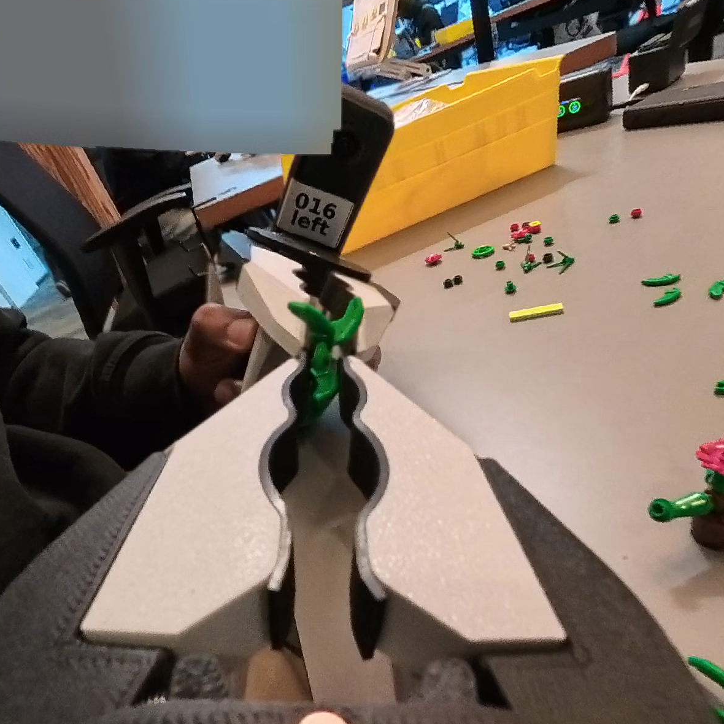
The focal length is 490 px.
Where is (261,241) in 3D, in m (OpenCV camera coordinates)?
(-0.053, -0.060, 0.254)

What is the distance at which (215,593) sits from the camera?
0.213 ft

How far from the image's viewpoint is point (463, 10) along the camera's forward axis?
5407 millimetres

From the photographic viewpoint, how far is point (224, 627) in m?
0.062

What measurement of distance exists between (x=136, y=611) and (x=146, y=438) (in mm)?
279

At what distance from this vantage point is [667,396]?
23.8 centimetres

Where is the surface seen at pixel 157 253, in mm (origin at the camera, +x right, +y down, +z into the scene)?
(-628, -324, 1486)

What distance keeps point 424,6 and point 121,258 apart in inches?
190.91

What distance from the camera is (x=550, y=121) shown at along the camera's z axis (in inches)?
22.43

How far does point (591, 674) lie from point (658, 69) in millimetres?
852

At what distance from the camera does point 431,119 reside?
52.5 centimetres

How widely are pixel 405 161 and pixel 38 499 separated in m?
0.458

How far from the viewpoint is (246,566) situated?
2.72 inches

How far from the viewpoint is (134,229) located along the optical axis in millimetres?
1021

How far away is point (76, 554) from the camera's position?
0.069 metres

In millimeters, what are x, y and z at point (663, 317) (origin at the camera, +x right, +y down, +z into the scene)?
(164, -23, 290)
